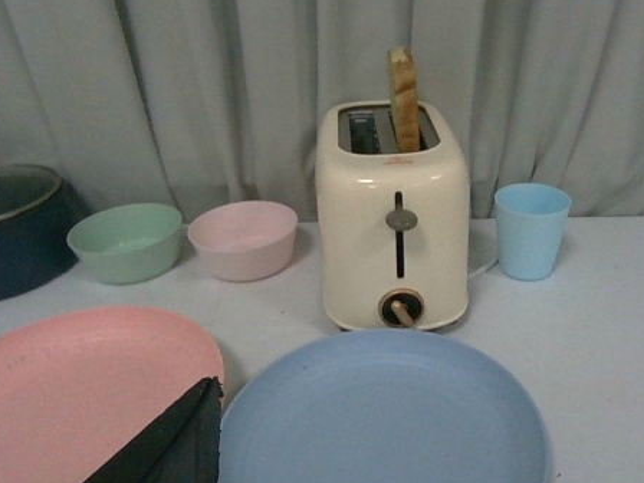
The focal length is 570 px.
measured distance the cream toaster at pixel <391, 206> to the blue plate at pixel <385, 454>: 7.4 inches
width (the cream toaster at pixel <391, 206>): 5.0 inches
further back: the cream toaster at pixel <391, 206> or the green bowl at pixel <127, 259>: the green bowl
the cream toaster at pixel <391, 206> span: 7.7 inches
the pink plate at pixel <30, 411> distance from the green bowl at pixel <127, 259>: 7.5 inches
